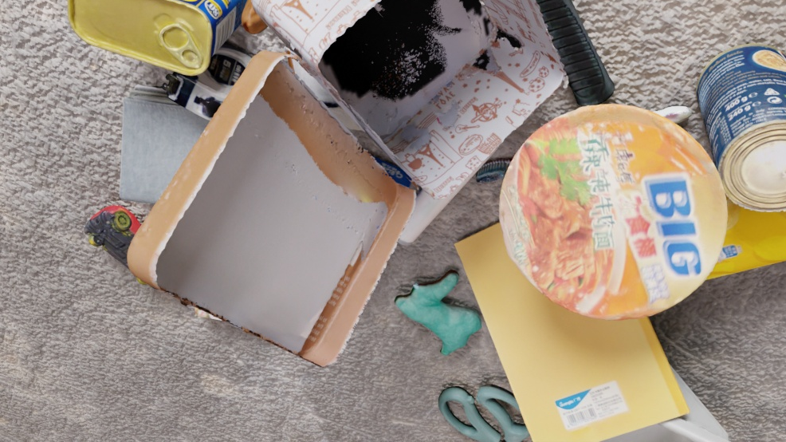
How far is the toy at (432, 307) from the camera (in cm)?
73.0
